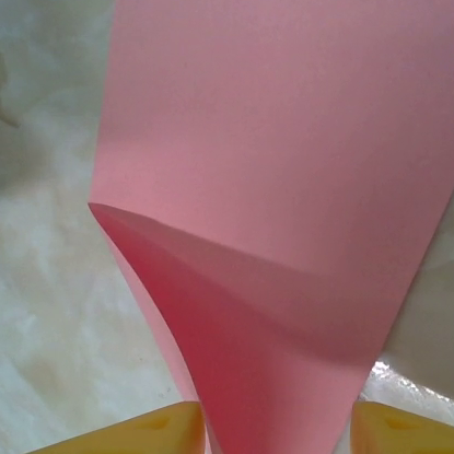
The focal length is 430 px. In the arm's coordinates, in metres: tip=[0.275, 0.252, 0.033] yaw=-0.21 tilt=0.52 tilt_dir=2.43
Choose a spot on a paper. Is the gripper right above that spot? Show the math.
Paper: pixel (298, 156)
Going straight down, the gripper lands at: (317, 377)
Gap right in the image ≈ -0.005 m
Gap up in the image ≈ 0.056 m
Image right, in the arm's axes = (cos(yaw), sin(yaw)) = (cos(-0.21), sin(-0.21)) = (0.978, -0.208)
Image up, in the arm's axes = (-sin(yaw), cos(yaw)) = (0.208, 0.978)
Move = gap right * image right + gap up * image up = -0.005 * (0.978, -0.208) + 0.056 * (0.208, 0.978) = (0.007, 0.056) m
New position = tip + move = (0.275, 0.252) + (0.007, 0.056) = (0.282, 0.308) m
Length of the move = sqrt(0.007^2 + 0.056^2) = 0.056 m
Lined up (within 0.02 m)? 0.056 >= 0.02, so no
